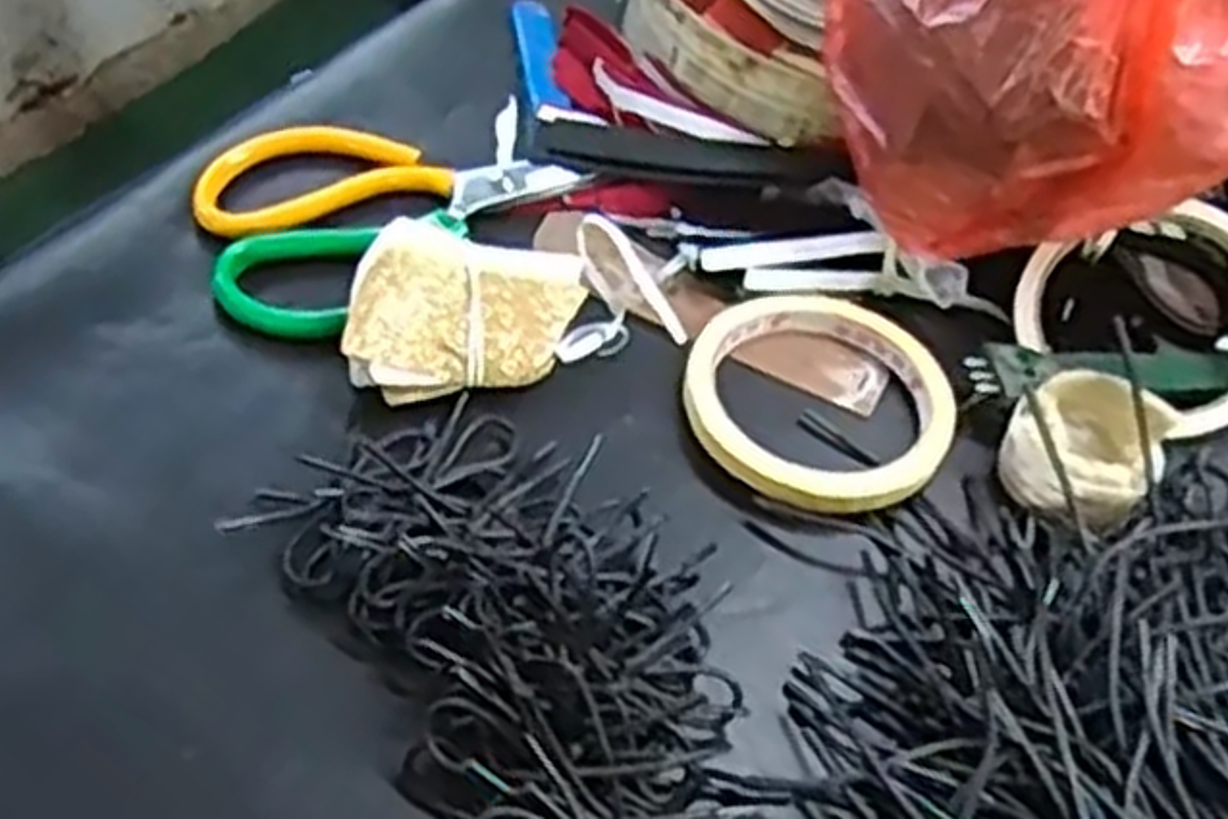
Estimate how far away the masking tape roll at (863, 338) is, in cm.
50.0
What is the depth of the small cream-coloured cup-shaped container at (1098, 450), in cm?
47.4
